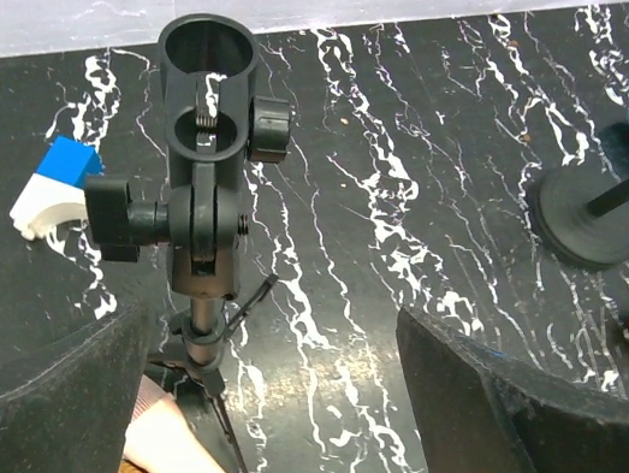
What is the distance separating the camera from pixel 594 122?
21.34 inches

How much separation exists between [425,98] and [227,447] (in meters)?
0.386

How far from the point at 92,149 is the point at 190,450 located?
240 millimetres

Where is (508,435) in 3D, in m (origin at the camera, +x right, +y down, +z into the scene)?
(0.033, 0.034, 0.080)

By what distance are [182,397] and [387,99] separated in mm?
348

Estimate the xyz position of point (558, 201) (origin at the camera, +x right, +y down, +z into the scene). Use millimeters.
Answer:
(230, -32, 463)

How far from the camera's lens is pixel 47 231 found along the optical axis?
361 mm

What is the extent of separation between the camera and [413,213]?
0.443 metres

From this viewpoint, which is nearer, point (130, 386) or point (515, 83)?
point (130, 386)

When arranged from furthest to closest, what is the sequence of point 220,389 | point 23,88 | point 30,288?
point 23,88, point 30,288, point 220,389

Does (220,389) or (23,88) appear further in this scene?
(23,88)

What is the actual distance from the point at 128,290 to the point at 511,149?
39.7 centimetres

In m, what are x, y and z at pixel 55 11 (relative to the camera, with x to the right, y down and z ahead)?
(-0.227, -0.198, 0.403)

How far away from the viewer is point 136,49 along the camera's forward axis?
453 mm

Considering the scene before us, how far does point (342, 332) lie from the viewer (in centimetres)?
38.2

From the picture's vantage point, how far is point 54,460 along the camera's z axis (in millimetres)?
81

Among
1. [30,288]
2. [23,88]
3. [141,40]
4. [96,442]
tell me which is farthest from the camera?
[141,40]

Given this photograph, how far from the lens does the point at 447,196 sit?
459 millimetres

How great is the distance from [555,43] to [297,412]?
0.519 metres

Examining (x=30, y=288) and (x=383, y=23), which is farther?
(x=383, y=23)

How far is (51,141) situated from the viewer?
395 millimetres

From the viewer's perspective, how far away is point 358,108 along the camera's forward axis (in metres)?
0.480
